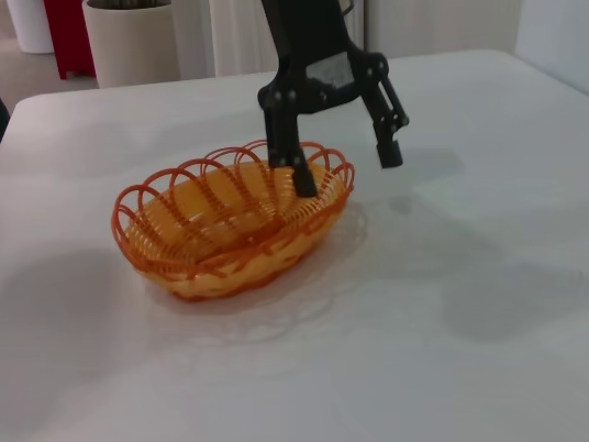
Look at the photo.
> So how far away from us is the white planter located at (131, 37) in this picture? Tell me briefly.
The white planter located at (131, 37) sits about 2254 millimetres away.
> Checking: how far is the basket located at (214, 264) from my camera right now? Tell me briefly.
Close to 384 millimetres.
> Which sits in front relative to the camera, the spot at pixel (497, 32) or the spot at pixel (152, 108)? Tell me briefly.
The spot at pixel (152, 108) is closer.
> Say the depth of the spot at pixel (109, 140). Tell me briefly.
658 millimetres.
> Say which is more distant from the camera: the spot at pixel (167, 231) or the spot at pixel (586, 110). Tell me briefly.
The spot at pixel (586, 110) is further away.
